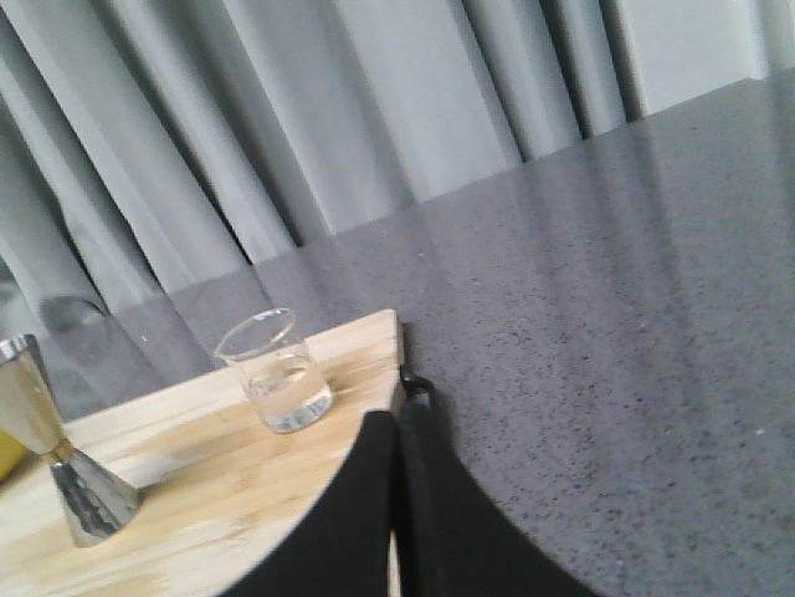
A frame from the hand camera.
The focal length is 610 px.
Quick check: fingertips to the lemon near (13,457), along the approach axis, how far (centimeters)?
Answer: 27.8 cm more.
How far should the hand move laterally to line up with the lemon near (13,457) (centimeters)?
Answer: 27.9 cm left, roughly.
